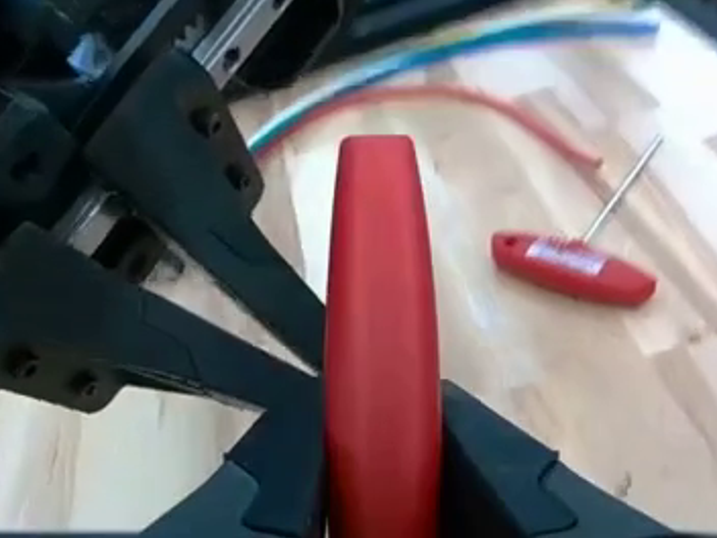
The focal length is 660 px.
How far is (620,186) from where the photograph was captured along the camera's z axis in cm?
35.9

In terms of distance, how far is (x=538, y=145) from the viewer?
400 millimetres

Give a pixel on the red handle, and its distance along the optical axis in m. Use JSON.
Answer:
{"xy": [377, 363], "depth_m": 0.084}

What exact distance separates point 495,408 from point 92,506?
0.627ft

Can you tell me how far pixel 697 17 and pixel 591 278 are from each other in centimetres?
24.8

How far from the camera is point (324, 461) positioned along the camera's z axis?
7.7 centimetres

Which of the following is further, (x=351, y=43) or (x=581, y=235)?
(x=351, y=43)

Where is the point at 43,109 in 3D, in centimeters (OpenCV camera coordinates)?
(-6.3, -3.2, 12.7)

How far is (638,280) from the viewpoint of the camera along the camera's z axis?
0.980ft

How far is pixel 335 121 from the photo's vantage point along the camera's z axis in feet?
1.555

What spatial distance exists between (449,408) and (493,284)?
247 mm

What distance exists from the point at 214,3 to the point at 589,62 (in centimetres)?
35.3

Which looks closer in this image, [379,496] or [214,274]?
[379,496]

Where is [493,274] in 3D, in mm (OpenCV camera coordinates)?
(67, 3, 337)

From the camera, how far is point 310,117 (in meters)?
0.484

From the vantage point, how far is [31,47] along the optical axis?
12.9 cm

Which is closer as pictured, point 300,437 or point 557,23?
point 300,437

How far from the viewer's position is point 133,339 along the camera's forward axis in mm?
121
